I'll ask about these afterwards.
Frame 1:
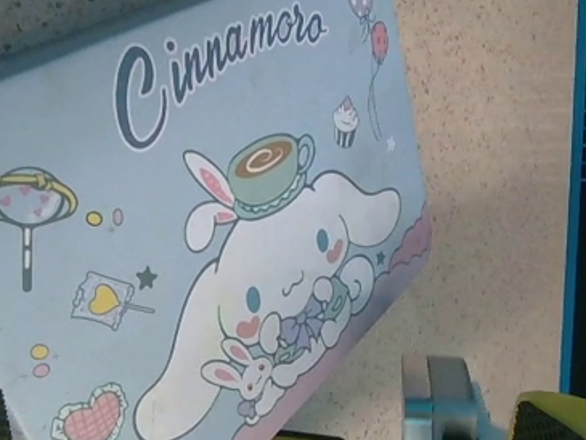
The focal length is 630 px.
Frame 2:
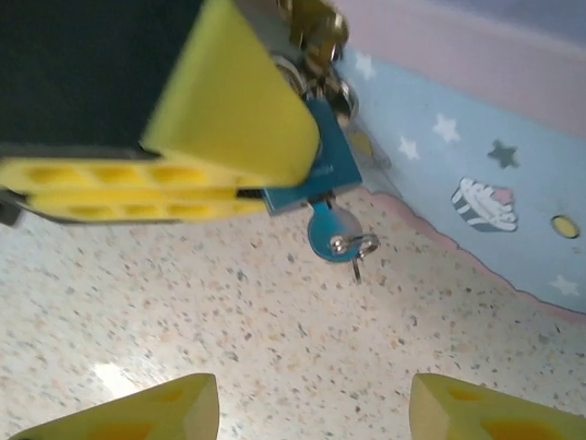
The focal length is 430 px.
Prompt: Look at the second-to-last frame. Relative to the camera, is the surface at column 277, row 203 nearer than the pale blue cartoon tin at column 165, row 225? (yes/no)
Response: No.

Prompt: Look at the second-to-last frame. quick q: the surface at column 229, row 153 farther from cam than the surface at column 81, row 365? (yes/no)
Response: Yes.

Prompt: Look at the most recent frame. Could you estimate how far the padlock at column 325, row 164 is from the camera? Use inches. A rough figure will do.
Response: Its depth is about 4in.

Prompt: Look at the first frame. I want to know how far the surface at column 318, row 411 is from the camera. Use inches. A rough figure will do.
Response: Its depth is about 13in.

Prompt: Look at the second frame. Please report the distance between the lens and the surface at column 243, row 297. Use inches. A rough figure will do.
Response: The surface at column 243, row 297 sits about 8in away.

